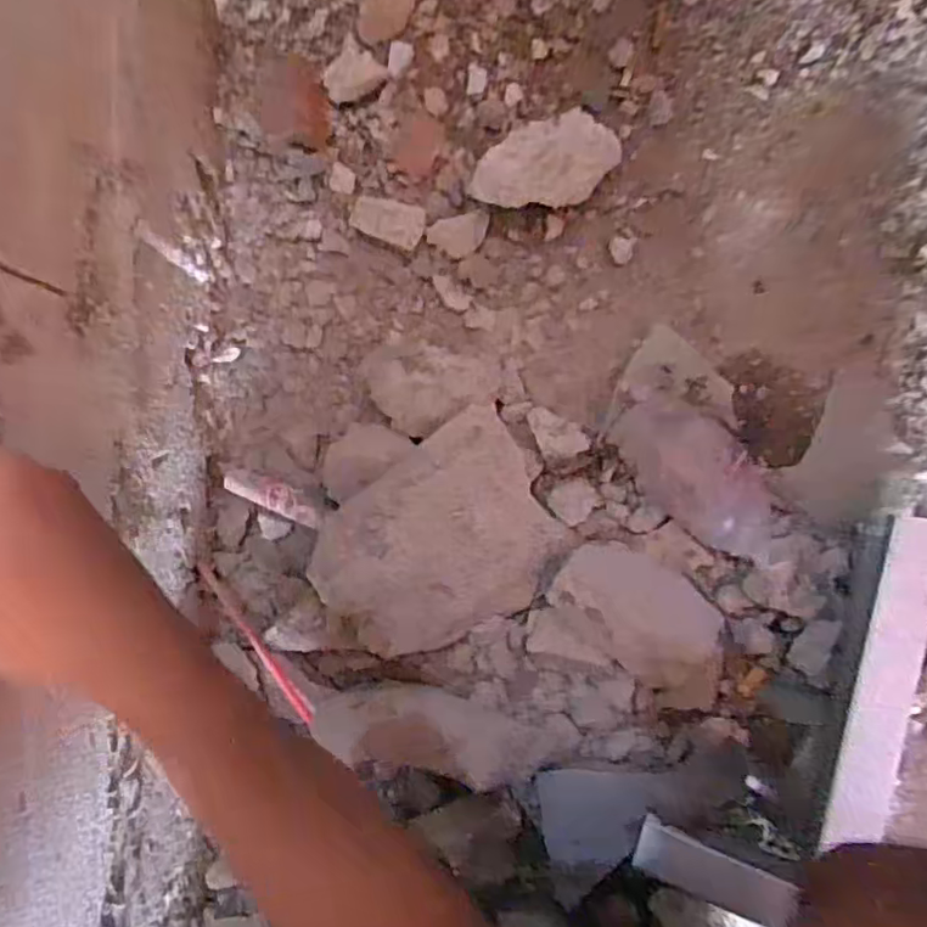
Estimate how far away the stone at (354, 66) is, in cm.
62.1
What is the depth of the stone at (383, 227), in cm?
62.7
